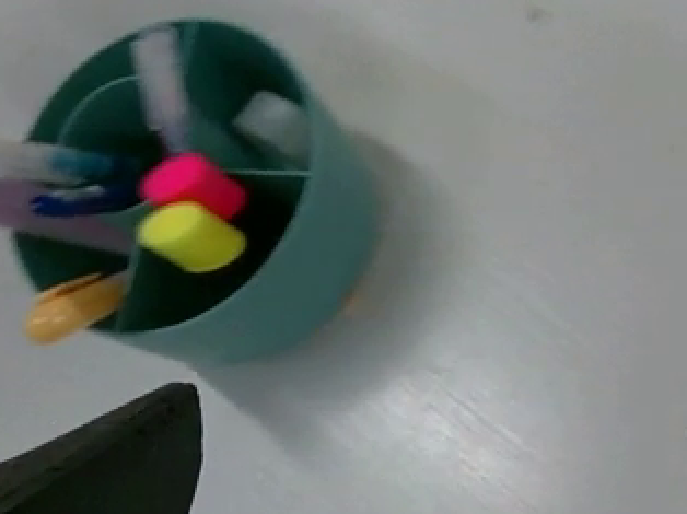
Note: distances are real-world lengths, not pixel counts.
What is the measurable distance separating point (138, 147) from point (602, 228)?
215mm

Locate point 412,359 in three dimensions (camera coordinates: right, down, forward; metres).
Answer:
(0.034, 0.050, 0.417)

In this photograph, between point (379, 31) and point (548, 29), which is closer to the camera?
point (548, 29)

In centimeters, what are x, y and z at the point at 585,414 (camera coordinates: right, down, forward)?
(11.0, 7.2, 37.7)

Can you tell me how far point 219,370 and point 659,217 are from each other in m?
0.23

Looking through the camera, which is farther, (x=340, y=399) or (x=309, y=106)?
(x=340, y=399)

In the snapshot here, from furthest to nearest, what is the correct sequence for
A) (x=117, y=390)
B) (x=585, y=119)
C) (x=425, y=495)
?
1. (x=117, y=390)
2. (x=585, y=119)
3. (x=425, y=495)

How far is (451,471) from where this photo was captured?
39.2 cm

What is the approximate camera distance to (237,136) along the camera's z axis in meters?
0.41

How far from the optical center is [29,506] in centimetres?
10.0

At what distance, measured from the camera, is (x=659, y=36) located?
424 mm

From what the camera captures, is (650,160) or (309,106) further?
(650,160)

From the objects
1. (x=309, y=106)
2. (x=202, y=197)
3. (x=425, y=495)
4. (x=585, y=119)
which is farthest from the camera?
(x=585, y=119)

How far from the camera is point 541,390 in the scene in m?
0.39

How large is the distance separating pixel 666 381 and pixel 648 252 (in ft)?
0.20

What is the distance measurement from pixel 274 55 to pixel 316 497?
0.20 meters

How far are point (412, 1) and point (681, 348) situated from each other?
0.24 m

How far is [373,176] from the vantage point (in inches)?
17.91

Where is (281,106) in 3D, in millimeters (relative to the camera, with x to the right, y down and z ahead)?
(-27, -67, 398)

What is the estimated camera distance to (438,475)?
394 mm

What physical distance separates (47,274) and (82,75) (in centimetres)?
9.5

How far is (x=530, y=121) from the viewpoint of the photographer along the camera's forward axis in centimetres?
43.5

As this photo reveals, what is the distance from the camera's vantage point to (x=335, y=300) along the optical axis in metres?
0.42
